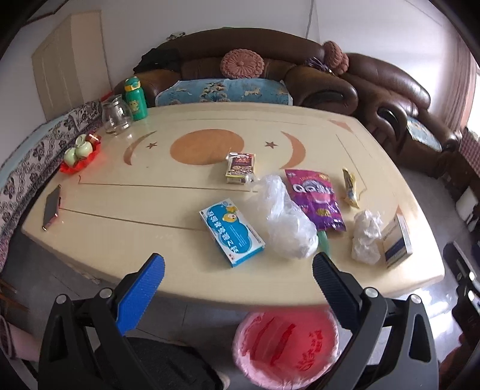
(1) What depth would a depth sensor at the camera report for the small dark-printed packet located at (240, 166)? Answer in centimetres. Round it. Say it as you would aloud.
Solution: Thirty-nine centimetres.
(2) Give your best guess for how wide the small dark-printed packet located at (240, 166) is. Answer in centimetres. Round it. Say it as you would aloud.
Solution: Six centimetres.
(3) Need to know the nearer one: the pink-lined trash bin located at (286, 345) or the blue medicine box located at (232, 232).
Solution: The blue medicine box.
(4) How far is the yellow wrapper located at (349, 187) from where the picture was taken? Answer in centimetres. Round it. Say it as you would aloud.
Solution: Thirty-five centimetres.
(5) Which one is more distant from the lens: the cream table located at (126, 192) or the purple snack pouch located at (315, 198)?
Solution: The cream table.
